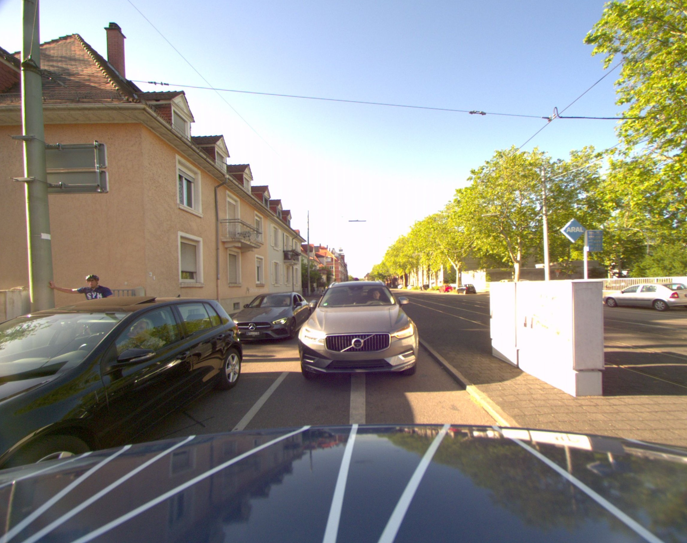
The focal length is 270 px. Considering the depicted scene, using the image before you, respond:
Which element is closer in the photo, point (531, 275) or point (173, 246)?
point (173, 246)

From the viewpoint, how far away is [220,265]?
1479 centimetres

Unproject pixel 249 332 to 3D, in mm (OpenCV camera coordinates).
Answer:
(-2510, 1659, 7397)

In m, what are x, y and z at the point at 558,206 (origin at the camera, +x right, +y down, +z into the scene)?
(20.95, -6.32, 25.85)

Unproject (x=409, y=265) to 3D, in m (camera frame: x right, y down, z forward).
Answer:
(18.46, -1.60, 74.02)

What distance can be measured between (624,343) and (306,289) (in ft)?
115

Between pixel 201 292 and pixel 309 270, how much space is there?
86.3 ft

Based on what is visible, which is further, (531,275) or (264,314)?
(531,275)

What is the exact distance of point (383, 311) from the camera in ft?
19.7

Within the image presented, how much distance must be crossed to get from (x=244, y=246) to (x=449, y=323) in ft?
40.2

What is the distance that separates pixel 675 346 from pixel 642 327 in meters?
2.92

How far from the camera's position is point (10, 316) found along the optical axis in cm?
608

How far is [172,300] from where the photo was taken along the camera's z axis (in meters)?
10.9

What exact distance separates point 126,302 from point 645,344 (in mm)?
14726

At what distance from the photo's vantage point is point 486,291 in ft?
132

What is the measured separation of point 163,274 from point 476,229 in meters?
29.8

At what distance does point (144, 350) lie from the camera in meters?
3.15

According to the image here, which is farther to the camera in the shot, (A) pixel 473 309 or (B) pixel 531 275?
(B) pixel 531 275

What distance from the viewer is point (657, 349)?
5381 millimetres

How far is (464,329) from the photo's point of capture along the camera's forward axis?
28.2 feet

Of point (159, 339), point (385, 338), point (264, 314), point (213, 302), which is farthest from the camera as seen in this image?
point (213, 302)

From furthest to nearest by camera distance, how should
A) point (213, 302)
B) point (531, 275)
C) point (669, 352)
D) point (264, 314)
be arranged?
point (531, 275) > point (213, 302) > point (264, 314) > point (669, 352)

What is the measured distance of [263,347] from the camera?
7807 mm
